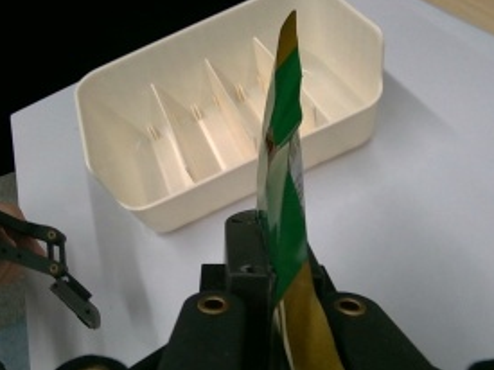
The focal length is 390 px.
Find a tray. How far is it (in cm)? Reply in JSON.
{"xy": [225, 123], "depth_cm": 39.9}
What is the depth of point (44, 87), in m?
1.099
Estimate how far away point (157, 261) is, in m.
0.330
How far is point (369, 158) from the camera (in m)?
0.328
